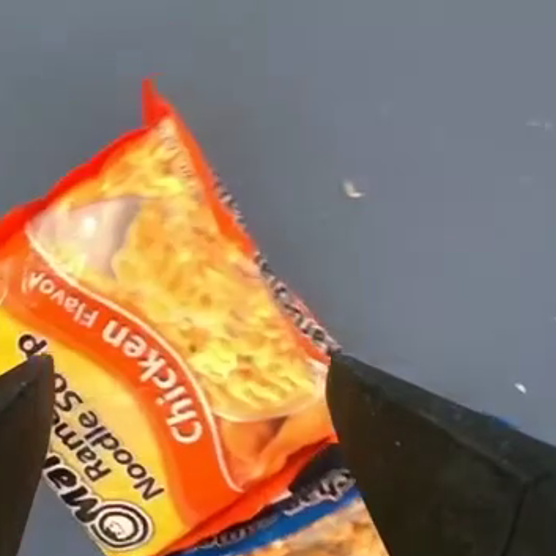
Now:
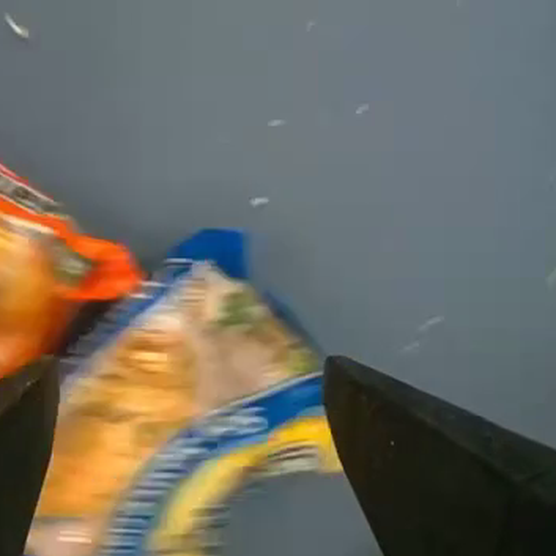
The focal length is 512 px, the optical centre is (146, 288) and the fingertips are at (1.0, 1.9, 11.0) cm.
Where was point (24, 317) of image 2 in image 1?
[295, 444]
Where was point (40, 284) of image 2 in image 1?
[321, 423]
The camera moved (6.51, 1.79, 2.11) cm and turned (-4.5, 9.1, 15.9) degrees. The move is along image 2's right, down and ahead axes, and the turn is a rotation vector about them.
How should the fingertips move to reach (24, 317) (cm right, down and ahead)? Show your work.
Same point in image 1: (295, 444)
Lens distortion: small
Corrected for the turn = (295, 444) rotated by (4.5, -9.1, -15.9) degrees = (238, 363)
Disparity in x = 238 - 24 = 214 px
Pixels from centre = 238 - 146 = 92 px
Depth = (focal length * move right - pixels from centre * move ahead) / disparity = (512 * 6.51 - 92 * 2.11) / 214 = (3333.12 - 194.12) / 214 = 3139 / 214 = 14.7 cm
Right of the camera = (x - centre x) * depth / focal length = (24 - 146) * 14.7 / 512 = -3.5 cm
Down from the camera = (y - centre y) * depth / focal length = (317 - 288) * 14.7 / 512 = 0.8 cm
From the fingertips = (right, down, depth) - fingertips = (-3.5, 0.8, 14.7) - (1.0, 1.9, 11.0) = (-4.5, -1.1, 3.7) cm
Between the fingers? no
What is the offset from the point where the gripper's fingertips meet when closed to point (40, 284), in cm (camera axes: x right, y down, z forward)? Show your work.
Same point in image 1: (321, 423)
Lens distortion: small
Corrected for the turn = (321, 423) rotated by (4.5, -9.1, -15.9) degrees = (256, 337)
Disparity in x = 256 - 40 = 216 px
Pixels from centre = 256 - 146 = 110 px
Depth = (focal length * move right - pixels from centre * move ahead) / disparity = (512 * 6.51 - 110 * 2.11) / 216 = (3333.12 - 232.1) / 216 = 3101.02 / 216 = 14.4 cm
Right of the camera = (x - centre x) * depth / focal length = (40 - 146) * 14.4 / 512 = -3.0 cm
Down from the camera = (y - centre y) * depth / focal length = (284 - 288) * 14.4 / 512 = -0.1 cm
From the fingertips = (right, down, depth) - fingertips = (-3.0, -0.1, 14.4) - (1.0, 1.9, 11.0) = (-4.0, -2.0, 3.4) cm
Between the fingers? no
